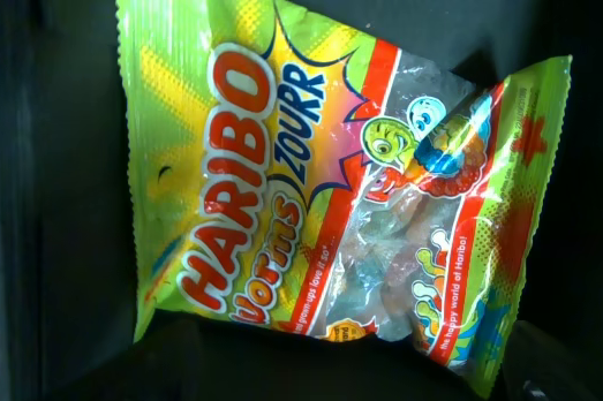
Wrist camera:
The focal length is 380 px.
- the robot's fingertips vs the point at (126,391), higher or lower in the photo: higher
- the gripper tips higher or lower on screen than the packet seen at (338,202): lower
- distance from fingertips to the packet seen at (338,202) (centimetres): 5.3
